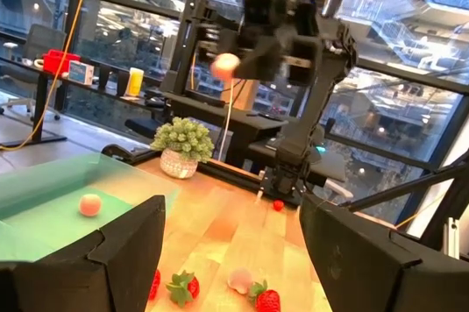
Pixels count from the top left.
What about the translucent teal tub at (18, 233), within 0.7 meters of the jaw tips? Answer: yes
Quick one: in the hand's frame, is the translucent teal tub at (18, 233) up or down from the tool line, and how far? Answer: down 0.109 meters
